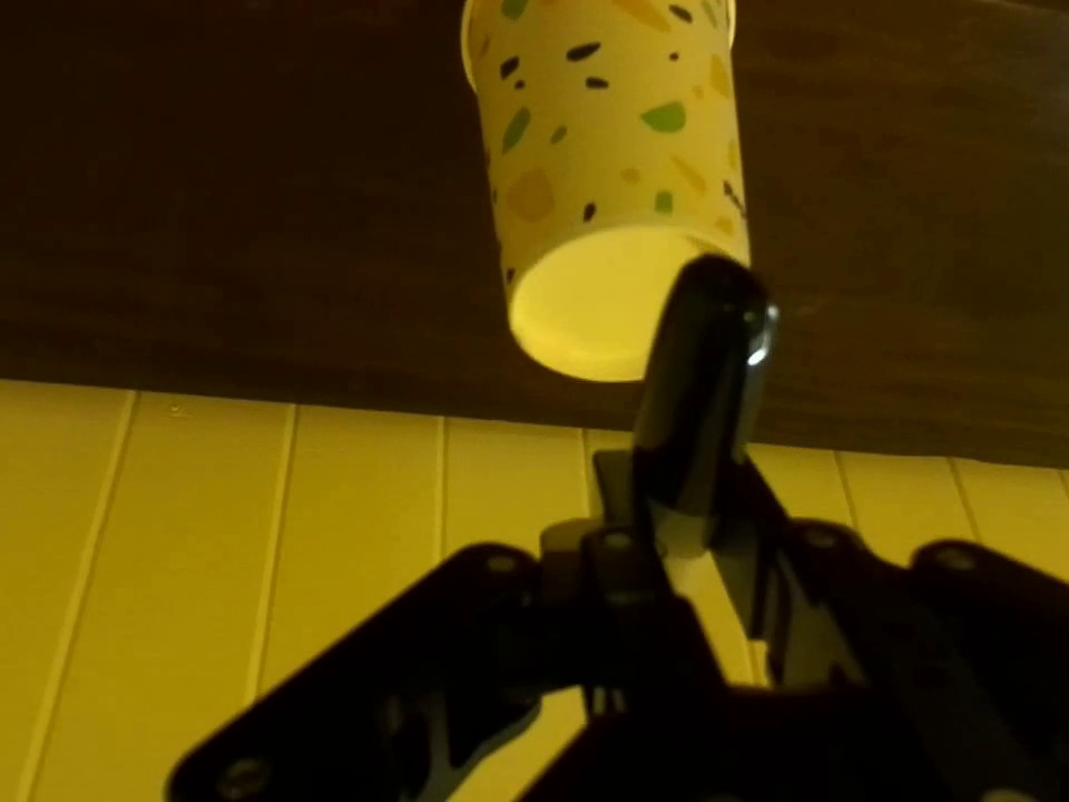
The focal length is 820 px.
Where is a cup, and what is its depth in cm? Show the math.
Pixel: (601, 74)
Edges: (490, 193), (742, 179)
Size in pixels = √((742 - 490)² + (193 - 179)²) = 252 px
Actual size ≈ 6.2 cm
Distance from the camera = focal length · actual size / size in pixels = 820 · 6.2 / 252 = 20.2 cm
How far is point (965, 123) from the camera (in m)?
0.289
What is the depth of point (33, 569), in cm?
38.9
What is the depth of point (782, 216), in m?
0.323
